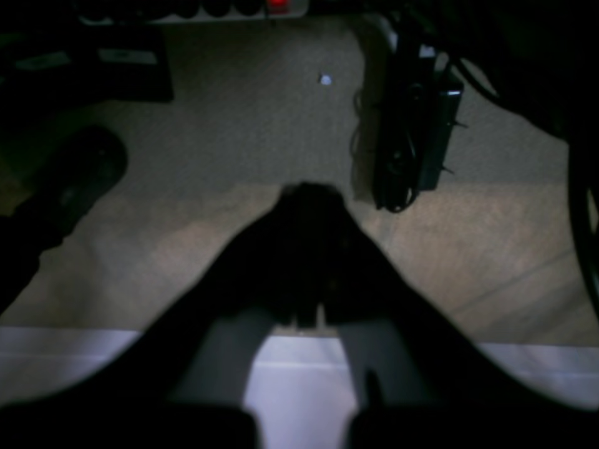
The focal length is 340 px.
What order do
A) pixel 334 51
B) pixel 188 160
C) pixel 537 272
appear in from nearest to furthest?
1. pixel 334 51
2. pixel 188 160
3. pixel 537 272

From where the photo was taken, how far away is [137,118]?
2.164 ft

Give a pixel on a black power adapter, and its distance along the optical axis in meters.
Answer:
[440,125], 0.568 meters

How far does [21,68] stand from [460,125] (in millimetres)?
799

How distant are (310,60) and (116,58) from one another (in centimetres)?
32.2

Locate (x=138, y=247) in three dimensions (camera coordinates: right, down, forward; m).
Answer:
(-0.419, 0.061, 0.882)

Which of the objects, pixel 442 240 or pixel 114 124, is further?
pixel 442 240

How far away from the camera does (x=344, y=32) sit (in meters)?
0.549

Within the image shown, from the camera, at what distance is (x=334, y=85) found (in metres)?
0.607

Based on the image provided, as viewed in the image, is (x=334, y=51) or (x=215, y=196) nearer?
(x=334, y=51)

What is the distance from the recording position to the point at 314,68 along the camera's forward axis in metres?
0.587

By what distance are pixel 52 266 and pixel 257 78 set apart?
0.794 metres

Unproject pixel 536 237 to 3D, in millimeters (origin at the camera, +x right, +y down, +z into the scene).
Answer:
(576, 31, 812)

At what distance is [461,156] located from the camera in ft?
2.256

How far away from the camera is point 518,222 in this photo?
2.586 ft

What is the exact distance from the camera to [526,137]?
65.6 cm

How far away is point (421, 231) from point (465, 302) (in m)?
0.320

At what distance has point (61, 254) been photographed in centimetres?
91.0
